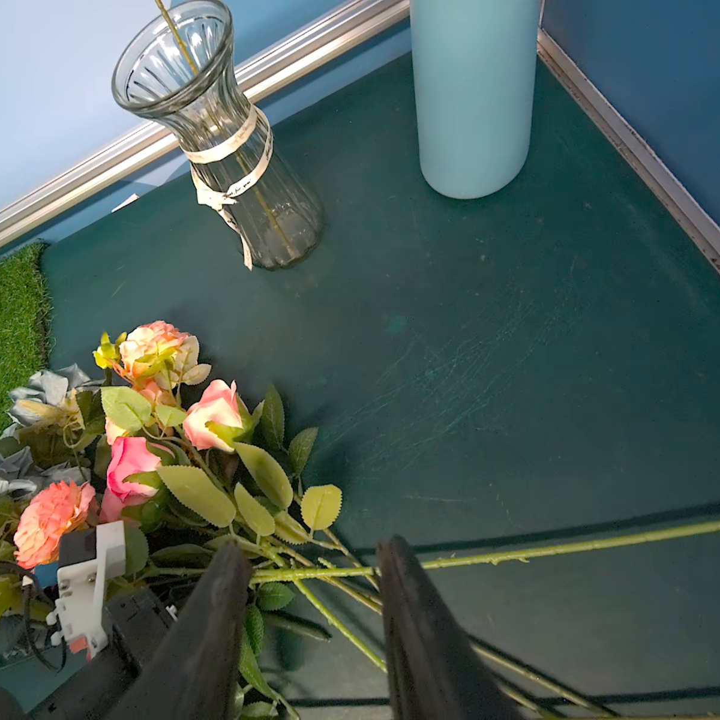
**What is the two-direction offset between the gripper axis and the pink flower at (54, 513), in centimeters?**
It's 20.2cm to the left and 16.6cm down in the gripper's frame.

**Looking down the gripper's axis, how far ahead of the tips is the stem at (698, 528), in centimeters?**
The stem at (698, 528) is 12.5cm ahead.

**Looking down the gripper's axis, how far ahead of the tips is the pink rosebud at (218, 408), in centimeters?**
The pink rosebud at (218, 408) is 24.3cm ahead.

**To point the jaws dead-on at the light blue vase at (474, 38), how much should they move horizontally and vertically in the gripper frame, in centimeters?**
Move 10.7cm to the right and 13.7cm up.

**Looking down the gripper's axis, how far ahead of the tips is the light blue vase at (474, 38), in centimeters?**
The light blue vase at (474, 38) is 26.3cm ahead.

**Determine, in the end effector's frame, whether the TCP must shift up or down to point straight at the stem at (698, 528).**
In the tool frame, the vertical direction toward the stem at (698, 528) is down.

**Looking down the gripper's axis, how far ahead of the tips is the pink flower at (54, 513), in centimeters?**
The pink flower at (54, 513) is 16.3cm ahead.

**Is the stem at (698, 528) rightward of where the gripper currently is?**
yes

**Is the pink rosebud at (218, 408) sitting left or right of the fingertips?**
The answer is left.

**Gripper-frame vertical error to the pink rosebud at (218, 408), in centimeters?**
Shift 12.8cm down.

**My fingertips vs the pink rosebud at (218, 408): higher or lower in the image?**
In the image, the fingertips appear lower than the pink rosebud at (218, 408).

